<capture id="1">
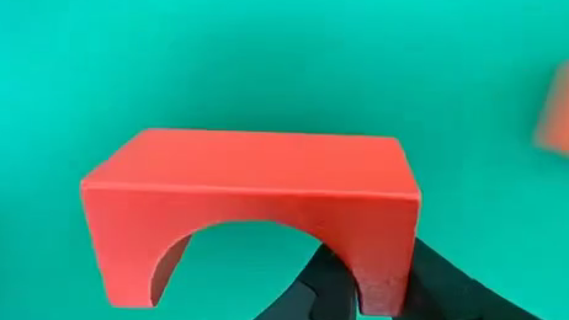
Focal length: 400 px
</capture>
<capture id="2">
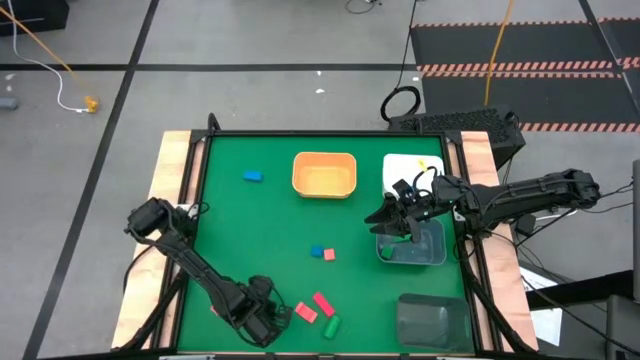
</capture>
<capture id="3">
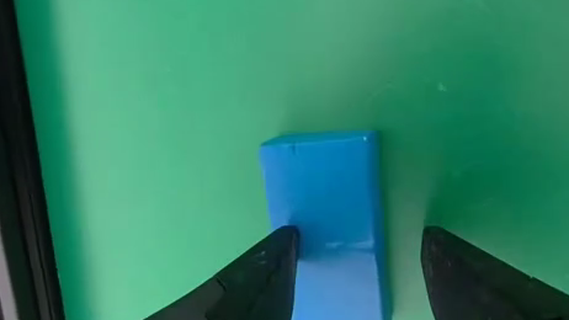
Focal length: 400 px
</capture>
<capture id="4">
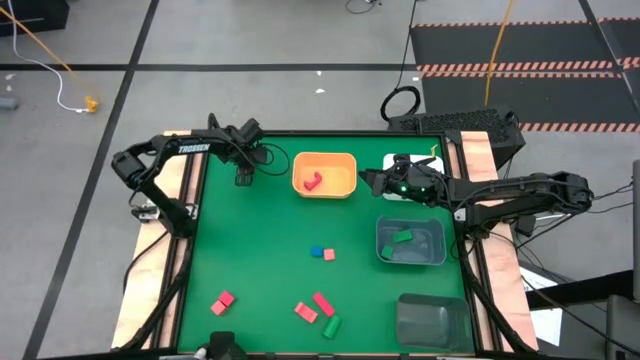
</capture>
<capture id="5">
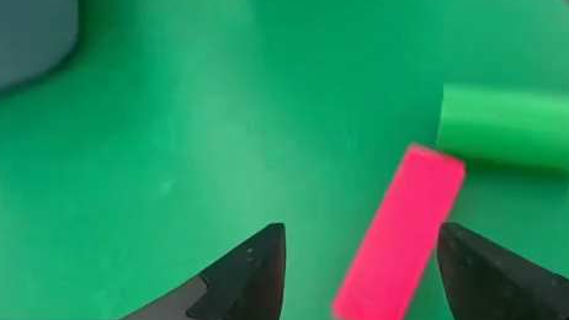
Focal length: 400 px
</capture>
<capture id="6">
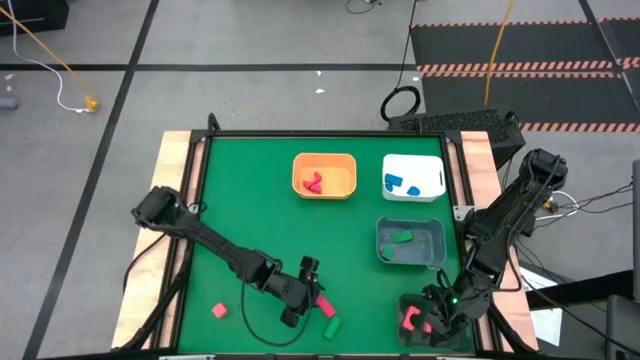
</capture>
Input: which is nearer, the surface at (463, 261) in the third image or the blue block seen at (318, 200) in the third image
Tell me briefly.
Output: The surface at (463, 261) in the third image is nearer.
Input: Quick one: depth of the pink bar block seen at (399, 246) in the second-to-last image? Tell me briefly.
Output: I'd estimate 143 millimeters.
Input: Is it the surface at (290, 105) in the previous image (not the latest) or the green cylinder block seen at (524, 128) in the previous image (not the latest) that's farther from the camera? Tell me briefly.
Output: Looks like the surface at (290, 105) in the previous image (not the latest).
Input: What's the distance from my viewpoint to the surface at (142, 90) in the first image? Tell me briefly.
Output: It's about 114 millimeters away.
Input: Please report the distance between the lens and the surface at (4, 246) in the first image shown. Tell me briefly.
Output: Estimated at 121 millimeters.
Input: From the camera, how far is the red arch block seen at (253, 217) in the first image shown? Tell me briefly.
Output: Around 71 millimeters.
